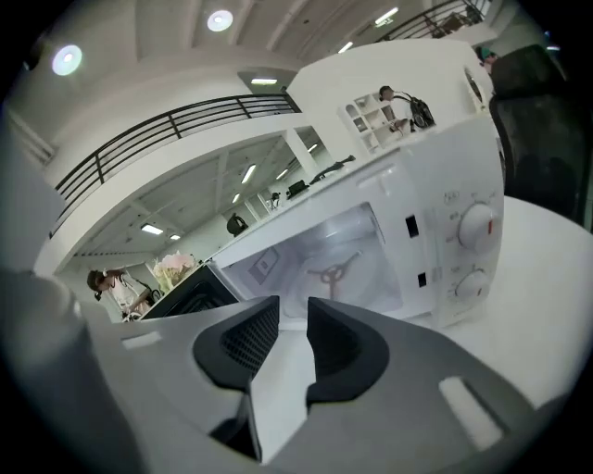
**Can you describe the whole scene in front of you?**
My gripper is pointed at an open white microwave on a white table. Behind it is a large, bright room with an upper level edged by dark railings and lights on the ceiling. A person is visible off to the left, near some pale pink flowers.

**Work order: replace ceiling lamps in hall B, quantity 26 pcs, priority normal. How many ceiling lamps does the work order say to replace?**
26 pcs

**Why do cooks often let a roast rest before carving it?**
Resting helps the meat hold on to its juices when it is cut.

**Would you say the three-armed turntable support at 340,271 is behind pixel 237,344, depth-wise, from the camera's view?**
Yes

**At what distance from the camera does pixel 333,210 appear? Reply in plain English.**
Pixel 333,210 sits about 134 mm away.

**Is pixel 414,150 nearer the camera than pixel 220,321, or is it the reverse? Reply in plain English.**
Pixel 220,321 sits closer.

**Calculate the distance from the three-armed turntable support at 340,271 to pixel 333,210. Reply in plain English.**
248 mm

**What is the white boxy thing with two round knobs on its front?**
It is a microwave oven.

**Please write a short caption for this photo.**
A robot gripper faces an open microwave in a spacious white room.

